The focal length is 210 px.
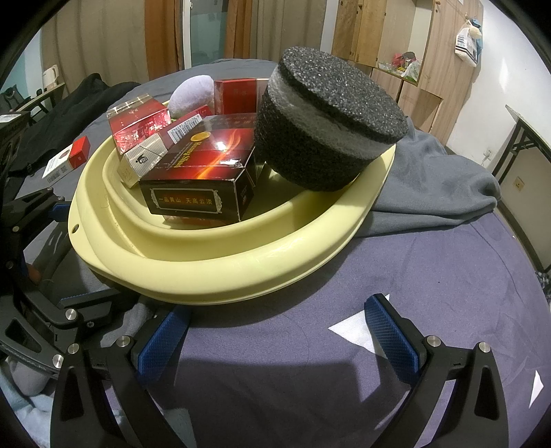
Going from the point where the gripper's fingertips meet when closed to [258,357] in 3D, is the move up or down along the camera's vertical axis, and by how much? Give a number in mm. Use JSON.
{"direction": "down", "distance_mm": 24}

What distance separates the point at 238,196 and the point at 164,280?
4.9 cm

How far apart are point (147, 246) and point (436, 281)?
18.9 cm

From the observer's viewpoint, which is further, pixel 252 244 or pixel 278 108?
pixel 252 244

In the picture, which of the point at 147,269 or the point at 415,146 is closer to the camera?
the point at 147,269

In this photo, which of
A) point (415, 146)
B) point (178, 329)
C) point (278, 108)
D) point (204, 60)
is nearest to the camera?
point (278, 108)

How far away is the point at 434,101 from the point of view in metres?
0.940

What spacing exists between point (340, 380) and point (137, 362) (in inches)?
3.59

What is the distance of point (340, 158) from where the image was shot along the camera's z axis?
0.074m

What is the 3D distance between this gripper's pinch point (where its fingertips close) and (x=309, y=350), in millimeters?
43

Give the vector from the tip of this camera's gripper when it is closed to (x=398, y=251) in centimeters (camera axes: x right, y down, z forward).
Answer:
(8.4, -2.4, 0.2)

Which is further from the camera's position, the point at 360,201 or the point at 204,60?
the point at 204,60

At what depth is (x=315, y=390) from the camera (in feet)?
0.273

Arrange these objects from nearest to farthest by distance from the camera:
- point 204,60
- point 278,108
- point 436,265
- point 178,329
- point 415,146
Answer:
point 278,108
point 178,329
point 436,265
point 415,146
point 204,60

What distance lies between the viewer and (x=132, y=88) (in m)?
0.415

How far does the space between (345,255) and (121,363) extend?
0.422ft

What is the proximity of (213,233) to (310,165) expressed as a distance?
5.1cm

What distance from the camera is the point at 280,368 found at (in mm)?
90

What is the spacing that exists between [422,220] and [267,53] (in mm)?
1869

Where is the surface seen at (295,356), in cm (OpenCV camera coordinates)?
(1.0, 6.1, 9.4)

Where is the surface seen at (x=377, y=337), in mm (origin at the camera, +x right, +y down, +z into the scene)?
(52, 53, 92)

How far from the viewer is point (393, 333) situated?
0.077m

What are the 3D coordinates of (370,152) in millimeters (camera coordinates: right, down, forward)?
(34, -29, 69)

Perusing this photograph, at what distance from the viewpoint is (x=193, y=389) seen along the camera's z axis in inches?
3.15

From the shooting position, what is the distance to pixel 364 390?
8.1 cm

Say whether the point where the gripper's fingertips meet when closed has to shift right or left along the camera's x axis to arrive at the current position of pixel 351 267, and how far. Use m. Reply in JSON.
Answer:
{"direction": "right", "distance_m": 0.045}

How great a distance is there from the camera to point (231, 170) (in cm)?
9.4
